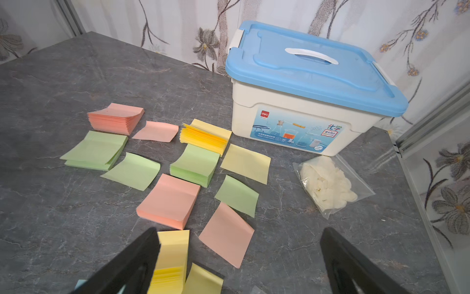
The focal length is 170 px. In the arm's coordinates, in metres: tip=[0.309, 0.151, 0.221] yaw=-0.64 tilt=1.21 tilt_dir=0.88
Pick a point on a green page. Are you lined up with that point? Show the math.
Green page: at (234, 194)
Going straight down, the gripper lands at: (222, 279)
Error right in the image ≈ 0.013 m
Error up in the image ≈ 0.126 m
Image right, in the arm's axes = (cos(yaw), sin(yaw)) = (cos(-0.64), sin(-0.64)) = (0.802, -0.597)
Image up, in the arm's axes = (-sin(yaw), cos(yaw)) = (0.597, 0.802)
Move = error right · image right + error up · image up = 0.013 · (0.802, -0.597) + 0.126 · (0.597, 0.802) = (0.086, 0.093) m
New position = tip + move = (0.309, 0.151) + (0.086, 0.093) = (0.395, 0.244) m
Length of the move = √(0.086² + 0.093²) = 0.127 m
Lined up (within 0.02 m)? 0.127 ≥ 0.02, so no
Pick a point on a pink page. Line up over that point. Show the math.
Pink page: at (226, 235)
Going straight down, the gripper lands at: (222, 279)
Error right in the image ≈ 0.002 m
Error up in the image ≈ 0.056 m
Image right, in the arm's axes = (cos(yaw), sin(yaw)) = (cos(-0.64), sin(-0.64)) = (0.802, -0.597)
Image up, in the arm's axes = (-sin(yaw), cos(yaw)) = (0.597, 0.802)
Move = error right · image right + error up · image up = 0.002 · (0.802, -0.597) + 0.056 · (0.597, 0.802) = (0.035, 0.044) m
New position = tip + move = (0.309, 0.151) + (0.035, 0.044) = (0.344, 0.195) m
Length of the move = √(0.035² + 0.044²) = 0.056 m
Lined up before moving (within 0.02 m)? 0.056 ≥ 0.02, so no
